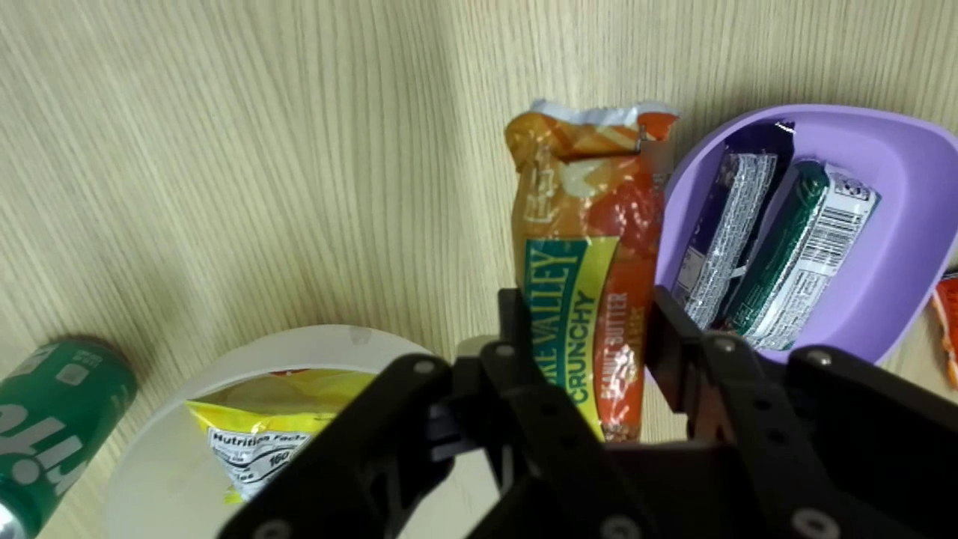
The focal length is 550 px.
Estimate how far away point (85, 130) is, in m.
0.259
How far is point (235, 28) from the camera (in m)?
0.248
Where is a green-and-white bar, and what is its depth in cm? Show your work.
Pixel: (811, 255)
Edge pixels: (763, 241), (832, 277)
Apparent size = sqrt((832 - 763)^2 + (277 - 241)^2) = 78 px
Actual size: about 4.2 cm
Depth = focal length * actual size / apparent size = 550 * 4.2 / 78 = 29.6 cm
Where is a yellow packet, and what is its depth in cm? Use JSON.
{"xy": [258, 430], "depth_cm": 24.2}
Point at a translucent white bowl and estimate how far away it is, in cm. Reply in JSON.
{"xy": [322, 337], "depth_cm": 25.9}
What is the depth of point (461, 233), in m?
0.307
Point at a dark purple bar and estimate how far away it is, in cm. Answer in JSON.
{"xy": [730, 224], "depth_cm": 29.0}
